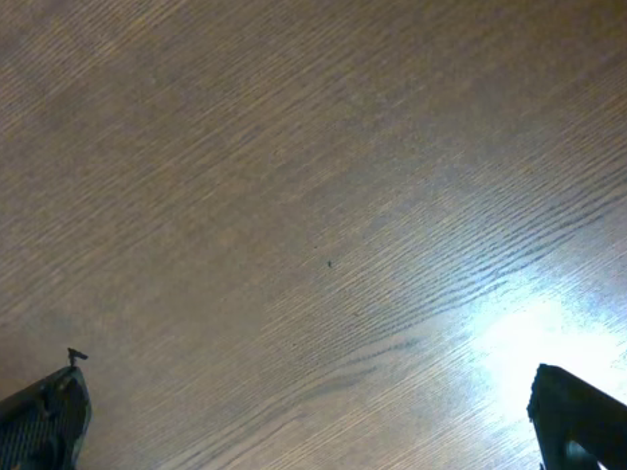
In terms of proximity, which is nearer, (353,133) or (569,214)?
(353,133)

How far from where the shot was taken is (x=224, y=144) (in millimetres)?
279

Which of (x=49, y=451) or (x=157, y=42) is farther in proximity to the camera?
(x=157, y=42)

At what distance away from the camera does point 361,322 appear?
307 millimetres

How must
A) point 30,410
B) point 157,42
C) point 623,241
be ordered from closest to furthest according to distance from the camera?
point 30,410 < point 157,42 < point 623,241

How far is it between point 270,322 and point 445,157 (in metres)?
0.16

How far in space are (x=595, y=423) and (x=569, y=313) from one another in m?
0.28

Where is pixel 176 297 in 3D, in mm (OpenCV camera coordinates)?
(-93, 42, 293)

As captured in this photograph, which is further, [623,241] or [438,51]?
[623,241]

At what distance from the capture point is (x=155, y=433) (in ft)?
1.01

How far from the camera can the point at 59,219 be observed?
10.93 inches

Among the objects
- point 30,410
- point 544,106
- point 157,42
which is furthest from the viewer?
point 544,106

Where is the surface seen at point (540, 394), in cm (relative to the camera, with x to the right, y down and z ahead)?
(4.8, 3.4, 9.4)

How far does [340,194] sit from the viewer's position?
0.29 m

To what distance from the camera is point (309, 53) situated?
0.902 feet

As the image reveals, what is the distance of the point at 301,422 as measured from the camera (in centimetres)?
31.5

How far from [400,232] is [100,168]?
0.20 m

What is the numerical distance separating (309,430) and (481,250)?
0.18 metres

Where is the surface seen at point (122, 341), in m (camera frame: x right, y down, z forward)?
(-0.131, 0.073, 0.294)

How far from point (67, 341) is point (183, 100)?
0.594 feet

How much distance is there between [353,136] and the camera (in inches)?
11.25

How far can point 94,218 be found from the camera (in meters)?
0.28

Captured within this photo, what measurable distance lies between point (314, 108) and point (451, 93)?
0.09m
